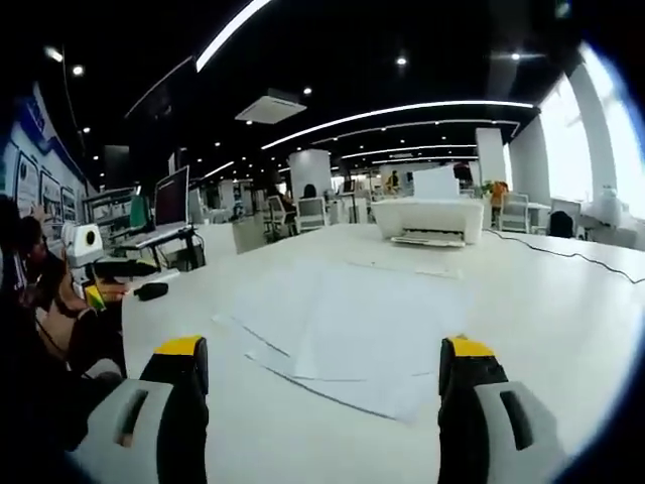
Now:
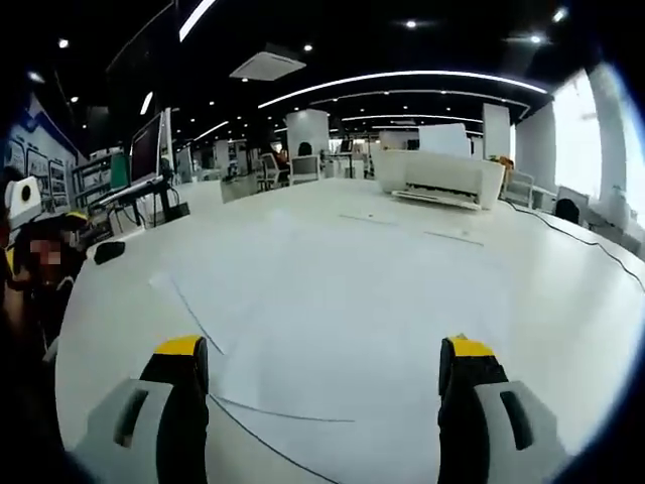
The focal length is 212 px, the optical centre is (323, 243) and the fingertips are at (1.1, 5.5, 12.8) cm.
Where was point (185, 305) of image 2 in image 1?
[255, 335]
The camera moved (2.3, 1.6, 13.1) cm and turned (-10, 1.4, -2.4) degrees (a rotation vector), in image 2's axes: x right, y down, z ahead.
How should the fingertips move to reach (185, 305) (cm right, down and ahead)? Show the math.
Match in image 1: (255, 335)
Lens distortion: too large to triangulate
Depth by eye ~ 19.0 cm
Right of the camera ~ -15.0 cm
Down from the camera ~ 6.7 cm
From the fingertips = (right, down, depth) - fingertips = (-15.0, 6.7, 19.0) - (1.1, 5.5, 12.8) = (-16.1, 1.2, 6.2) cm
If I closed now, would that point be between the fingertips? no
